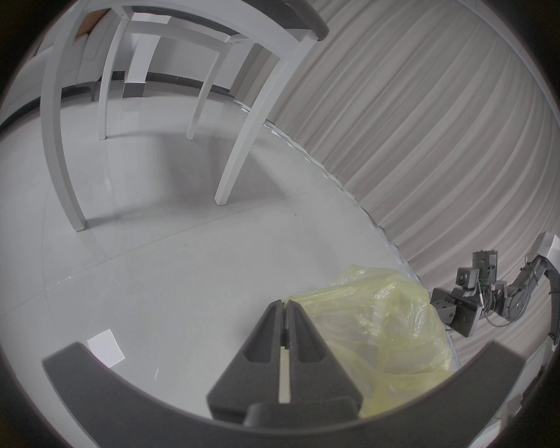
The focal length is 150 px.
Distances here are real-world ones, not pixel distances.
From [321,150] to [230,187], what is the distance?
1095 millimetres

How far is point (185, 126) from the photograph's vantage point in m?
0.544

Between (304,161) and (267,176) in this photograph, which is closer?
(267,176)

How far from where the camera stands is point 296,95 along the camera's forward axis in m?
1.095

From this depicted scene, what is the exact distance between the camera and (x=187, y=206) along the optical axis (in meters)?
0.326

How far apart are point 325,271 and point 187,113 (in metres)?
1.029

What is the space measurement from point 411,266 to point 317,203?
1.071 meters

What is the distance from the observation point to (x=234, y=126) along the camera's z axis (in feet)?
2.788

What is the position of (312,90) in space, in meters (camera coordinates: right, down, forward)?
(0.285, -1.186, 1.038)

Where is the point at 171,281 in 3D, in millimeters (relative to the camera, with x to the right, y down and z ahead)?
(-187, 96, 218)

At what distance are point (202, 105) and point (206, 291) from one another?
0.604 m

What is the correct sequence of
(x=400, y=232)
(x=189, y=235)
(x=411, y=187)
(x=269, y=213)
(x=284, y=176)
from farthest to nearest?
1. (x=400, y=232)
2. (x=411, y=187)
3. (x=284, y=176)
4. (x=269, y=213)
5. (x=189, y=235)

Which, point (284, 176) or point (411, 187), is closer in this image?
point (284, 176)

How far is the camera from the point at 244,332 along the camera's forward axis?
23.2 centimetres

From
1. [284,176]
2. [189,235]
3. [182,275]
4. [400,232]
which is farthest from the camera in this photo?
[400,232]

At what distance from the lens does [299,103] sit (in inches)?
44.34

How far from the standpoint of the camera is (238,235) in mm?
361

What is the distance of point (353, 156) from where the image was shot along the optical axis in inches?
42.06

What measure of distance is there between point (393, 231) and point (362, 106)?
1024 mm

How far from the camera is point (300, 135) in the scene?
4.025 ft

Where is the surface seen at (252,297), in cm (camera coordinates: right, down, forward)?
(-5.5, 14.3, 28.4)

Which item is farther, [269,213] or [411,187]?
[411,187]
